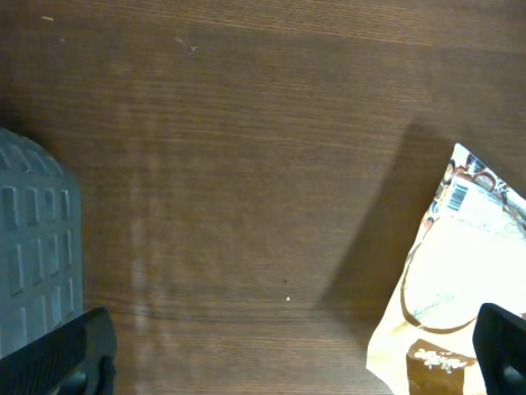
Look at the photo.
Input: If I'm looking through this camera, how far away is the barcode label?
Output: 323 mm
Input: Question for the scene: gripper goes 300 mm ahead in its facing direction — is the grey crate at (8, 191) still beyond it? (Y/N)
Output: N
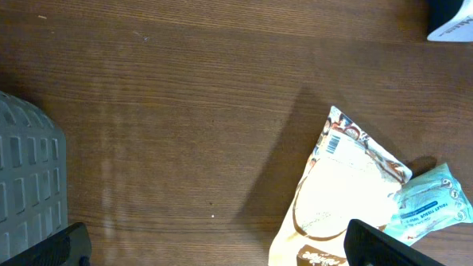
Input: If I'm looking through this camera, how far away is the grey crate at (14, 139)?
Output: 214 mm
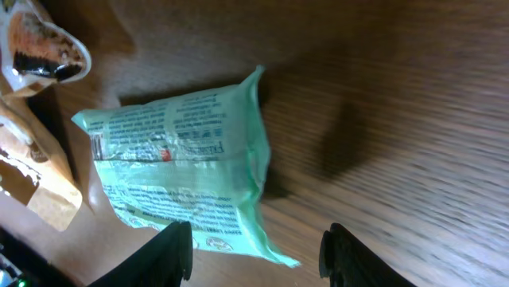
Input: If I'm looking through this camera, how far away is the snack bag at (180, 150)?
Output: 103 mm
